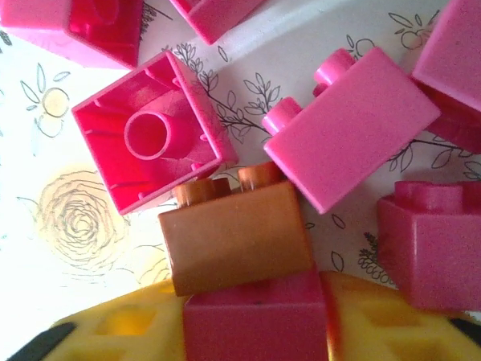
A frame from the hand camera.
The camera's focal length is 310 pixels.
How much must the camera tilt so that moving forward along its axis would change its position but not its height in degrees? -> 78
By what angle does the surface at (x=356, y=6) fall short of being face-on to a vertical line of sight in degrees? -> 0
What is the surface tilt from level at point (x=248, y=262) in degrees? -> 3
